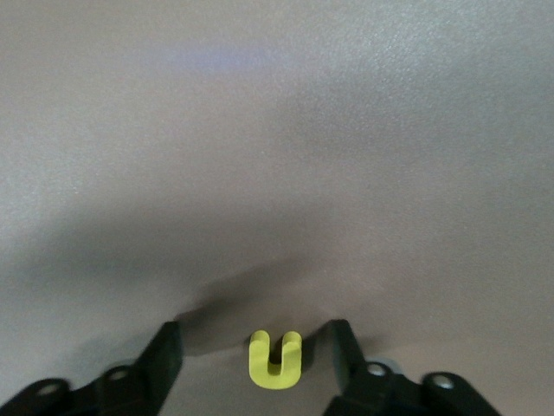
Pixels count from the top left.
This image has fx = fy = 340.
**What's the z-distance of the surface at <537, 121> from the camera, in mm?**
About 133 mm from the camera.

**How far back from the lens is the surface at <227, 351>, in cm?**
I'd estimate 16.0 cm.

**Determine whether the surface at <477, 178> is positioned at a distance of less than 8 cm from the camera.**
no

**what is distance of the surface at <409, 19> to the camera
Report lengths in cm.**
12.9 cm.

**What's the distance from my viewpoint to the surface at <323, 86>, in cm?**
Estimated at 13.5 cm.

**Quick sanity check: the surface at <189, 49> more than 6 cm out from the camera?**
yes

